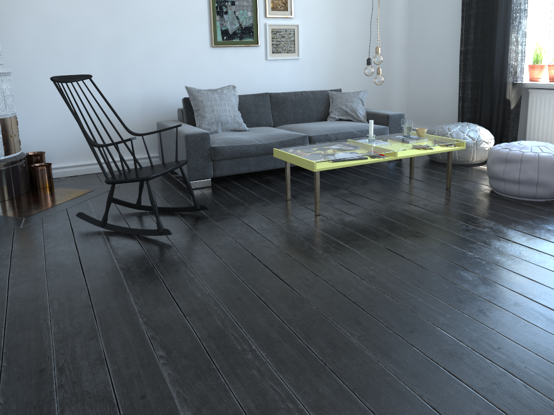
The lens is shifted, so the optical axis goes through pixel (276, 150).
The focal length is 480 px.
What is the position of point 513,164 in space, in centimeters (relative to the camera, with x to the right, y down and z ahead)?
(175, 10, 353)

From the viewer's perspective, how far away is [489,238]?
283 cm

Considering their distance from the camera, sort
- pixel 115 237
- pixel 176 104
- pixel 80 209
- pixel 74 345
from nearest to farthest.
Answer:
pixel 74 345 → pixel 115 237 → pixel 80 209 → pixel 176 104

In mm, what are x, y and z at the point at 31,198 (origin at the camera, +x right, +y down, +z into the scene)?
(-2019, 389, 3920)

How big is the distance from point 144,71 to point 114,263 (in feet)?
8.82

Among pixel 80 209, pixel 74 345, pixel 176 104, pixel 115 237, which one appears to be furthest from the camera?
pixel 176 104

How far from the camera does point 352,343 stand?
5.98ft

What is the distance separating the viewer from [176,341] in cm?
187

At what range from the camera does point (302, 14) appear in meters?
5.55

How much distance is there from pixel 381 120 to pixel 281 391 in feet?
12.3

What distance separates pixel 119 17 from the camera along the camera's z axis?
15.2 ft

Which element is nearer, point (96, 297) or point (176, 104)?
point (96, 297)

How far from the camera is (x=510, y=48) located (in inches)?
191

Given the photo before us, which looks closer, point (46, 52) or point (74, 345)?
point (74, 345)

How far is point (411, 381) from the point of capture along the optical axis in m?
1.60

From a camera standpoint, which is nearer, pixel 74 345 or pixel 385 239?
pixel 74 345

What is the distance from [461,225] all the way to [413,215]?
33 cm

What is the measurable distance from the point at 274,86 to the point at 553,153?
300 centimetres

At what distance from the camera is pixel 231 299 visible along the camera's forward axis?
218 centimetres

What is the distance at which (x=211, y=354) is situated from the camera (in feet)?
5.82

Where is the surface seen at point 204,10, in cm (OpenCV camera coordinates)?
(-77, -148, 501)

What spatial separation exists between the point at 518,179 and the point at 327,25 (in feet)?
9.99

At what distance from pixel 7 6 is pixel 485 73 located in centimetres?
473
